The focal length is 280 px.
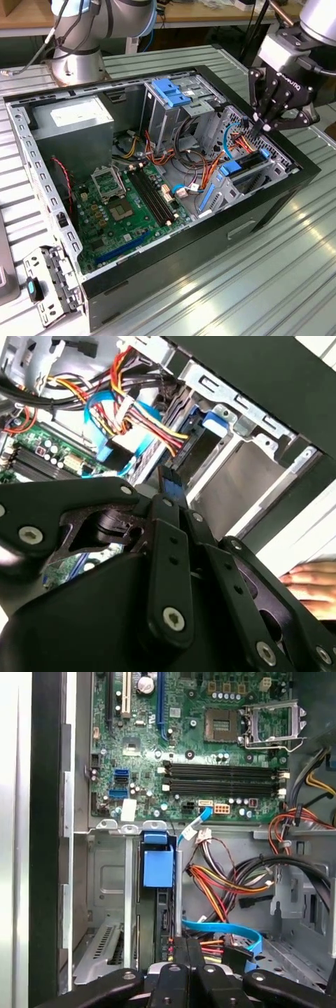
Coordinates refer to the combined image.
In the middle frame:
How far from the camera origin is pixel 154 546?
8.7 cm

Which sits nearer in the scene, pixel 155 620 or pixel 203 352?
pixel 155 620

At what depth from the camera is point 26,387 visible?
0.258 m

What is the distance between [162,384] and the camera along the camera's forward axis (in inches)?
9.88

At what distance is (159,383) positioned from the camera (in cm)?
25.1

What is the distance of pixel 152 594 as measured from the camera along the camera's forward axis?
0.223ft

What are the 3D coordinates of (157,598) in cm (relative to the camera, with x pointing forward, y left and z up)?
(6.7, 0.3, -2.3)

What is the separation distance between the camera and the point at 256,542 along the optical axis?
210 mm

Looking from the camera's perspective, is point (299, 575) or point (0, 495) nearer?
point (0, 495)

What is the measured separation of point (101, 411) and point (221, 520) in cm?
15.9

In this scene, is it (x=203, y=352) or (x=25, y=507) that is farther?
(x=203, y=352)

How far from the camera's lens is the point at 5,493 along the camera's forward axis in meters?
0.075

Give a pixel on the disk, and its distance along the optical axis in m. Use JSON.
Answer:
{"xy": [212, 419], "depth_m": 0.178}

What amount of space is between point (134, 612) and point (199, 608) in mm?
22

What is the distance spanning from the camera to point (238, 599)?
8.2 cm

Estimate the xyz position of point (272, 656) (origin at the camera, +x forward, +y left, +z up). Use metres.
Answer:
(0.069, -0.025, -0.037)

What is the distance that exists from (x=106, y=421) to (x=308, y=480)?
0.598ft

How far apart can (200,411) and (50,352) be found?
15.9 cm
